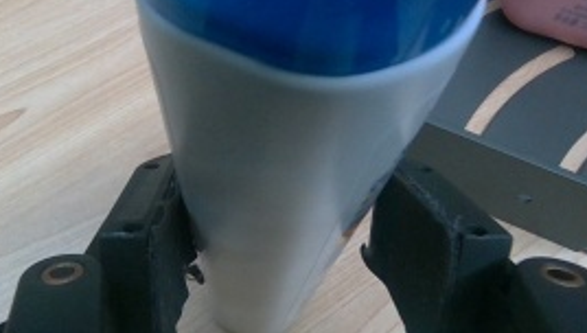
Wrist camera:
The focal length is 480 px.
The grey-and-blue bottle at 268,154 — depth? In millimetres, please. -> 63 mm
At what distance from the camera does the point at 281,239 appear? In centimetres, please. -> 8.3 cm
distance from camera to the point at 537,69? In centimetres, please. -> 23.8 cm
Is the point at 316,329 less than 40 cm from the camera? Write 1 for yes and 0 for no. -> 1
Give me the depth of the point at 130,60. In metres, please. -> 0.217 m
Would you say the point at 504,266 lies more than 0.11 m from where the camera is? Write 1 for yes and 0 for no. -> 0
